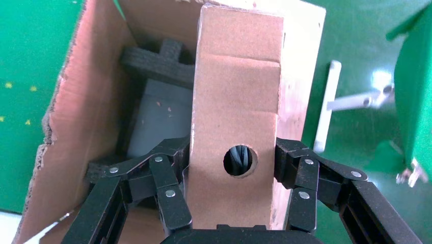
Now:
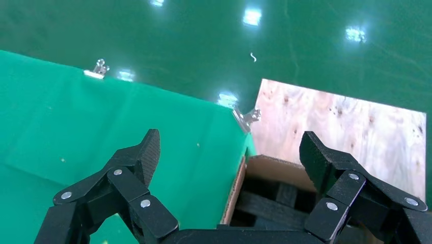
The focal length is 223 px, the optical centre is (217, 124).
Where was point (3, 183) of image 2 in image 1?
out of view
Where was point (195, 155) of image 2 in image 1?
[72, 21]
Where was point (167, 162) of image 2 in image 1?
[37, 28]
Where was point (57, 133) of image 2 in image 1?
out of view
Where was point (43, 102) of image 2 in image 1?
out of view
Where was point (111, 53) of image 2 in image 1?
out of view
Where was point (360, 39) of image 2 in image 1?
out of view
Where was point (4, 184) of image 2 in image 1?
out of view
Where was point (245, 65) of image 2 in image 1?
out of view
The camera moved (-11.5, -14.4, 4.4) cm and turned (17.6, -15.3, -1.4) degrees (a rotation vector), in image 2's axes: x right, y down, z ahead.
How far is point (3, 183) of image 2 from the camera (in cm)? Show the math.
Same point in image 1: out of view, so can't triangulate
Depth ~ 59.2 cm
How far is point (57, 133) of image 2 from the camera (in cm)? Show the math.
Same point in image 1: out of view, so can't triangulate
Depth ~ 60.8 cm
